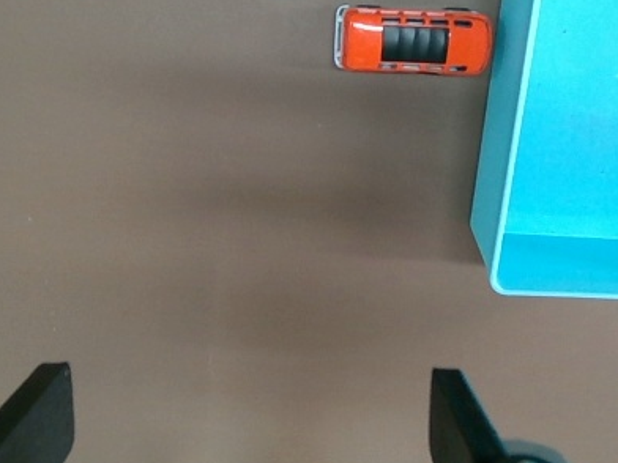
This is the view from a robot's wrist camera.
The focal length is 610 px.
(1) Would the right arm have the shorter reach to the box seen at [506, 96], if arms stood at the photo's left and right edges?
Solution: yes
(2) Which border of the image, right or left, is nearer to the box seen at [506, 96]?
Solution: right
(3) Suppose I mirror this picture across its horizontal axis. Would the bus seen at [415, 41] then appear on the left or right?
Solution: right
